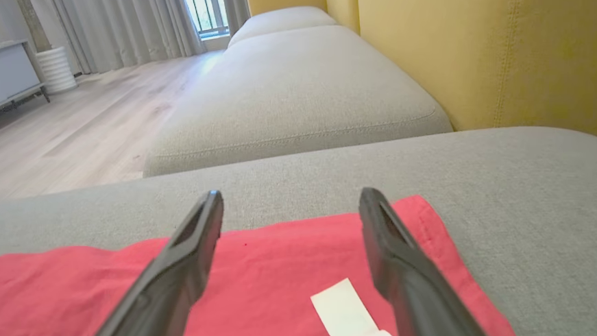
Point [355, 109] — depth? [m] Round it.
Seen from the camera, point [355, 109] lies at a depth of 0.58 m.
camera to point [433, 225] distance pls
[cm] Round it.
Point [433, 225] sits 23 cm from the camera.
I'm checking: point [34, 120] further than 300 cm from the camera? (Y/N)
N
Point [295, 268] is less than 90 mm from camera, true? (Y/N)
N
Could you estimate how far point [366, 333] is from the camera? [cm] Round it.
The distance between the lens and point [366, 333] is 17 cm.
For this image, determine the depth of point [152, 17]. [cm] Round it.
Along the camera's viewing axis, point [152, 17] is 338 cm out.
